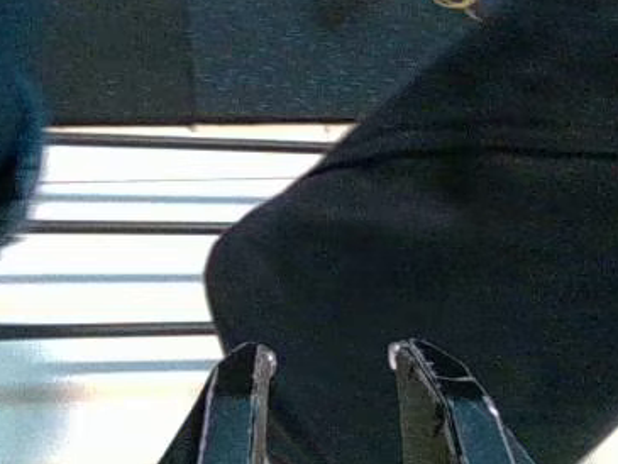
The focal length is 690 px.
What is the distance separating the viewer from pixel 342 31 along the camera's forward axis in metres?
1.02

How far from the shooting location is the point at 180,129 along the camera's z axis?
2.943ft

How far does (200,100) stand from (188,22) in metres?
0.14

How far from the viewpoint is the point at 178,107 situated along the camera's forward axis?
2.982 ft

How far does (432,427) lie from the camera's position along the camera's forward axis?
3.39 inches

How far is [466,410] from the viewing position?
0.09 m

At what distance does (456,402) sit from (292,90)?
0.89 metres

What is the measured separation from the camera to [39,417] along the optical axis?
0.72 m

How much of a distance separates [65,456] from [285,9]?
0.68m

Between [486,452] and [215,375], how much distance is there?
0.120 ft

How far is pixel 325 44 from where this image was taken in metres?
1.00

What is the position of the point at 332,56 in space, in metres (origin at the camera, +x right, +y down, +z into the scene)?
(0.033, -0.246, 0.996)

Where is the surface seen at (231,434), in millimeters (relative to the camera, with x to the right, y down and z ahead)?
(-9, 24, 80)

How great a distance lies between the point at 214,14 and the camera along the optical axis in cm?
99.3

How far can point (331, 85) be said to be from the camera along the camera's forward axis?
0.97 m

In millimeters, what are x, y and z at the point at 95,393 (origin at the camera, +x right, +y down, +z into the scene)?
(-233, 177, 744)
